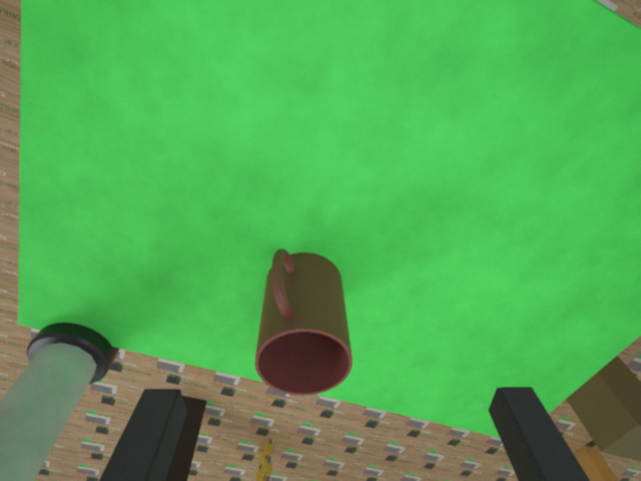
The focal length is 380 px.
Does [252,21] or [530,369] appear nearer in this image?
[252,21]

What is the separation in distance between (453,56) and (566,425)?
247.1cm

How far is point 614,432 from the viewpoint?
1.41 metres

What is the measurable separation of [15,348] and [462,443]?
2.29m

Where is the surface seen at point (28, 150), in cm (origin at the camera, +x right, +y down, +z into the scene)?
(-25.7, -7.9, 33.1)

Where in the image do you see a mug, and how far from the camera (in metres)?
(306, 312), 0.319 metres

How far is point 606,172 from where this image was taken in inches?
14.23

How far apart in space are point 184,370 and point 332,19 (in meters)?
1.76

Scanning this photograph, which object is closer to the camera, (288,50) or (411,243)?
(288,50)

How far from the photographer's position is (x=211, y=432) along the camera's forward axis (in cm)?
200.1

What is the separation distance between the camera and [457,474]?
91.39 inches

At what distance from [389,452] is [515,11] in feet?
7.71

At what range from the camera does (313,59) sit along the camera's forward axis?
11.84 inches

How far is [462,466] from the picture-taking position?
2.27 m

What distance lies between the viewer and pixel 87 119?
31.9 cm

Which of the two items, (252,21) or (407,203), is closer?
(252,21)

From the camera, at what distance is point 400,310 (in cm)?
44.5

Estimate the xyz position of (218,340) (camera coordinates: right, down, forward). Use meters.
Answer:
(-0.124, 0.122, 0.461)
